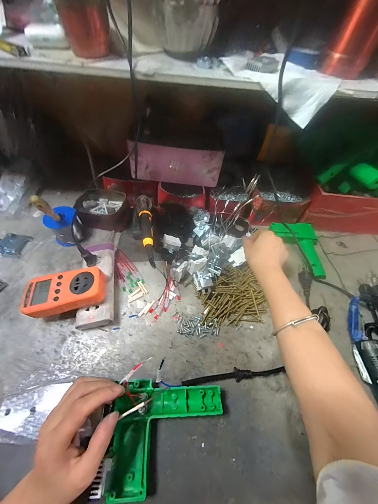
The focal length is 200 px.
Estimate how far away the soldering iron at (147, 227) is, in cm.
38.1
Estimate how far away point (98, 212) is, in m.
0.47
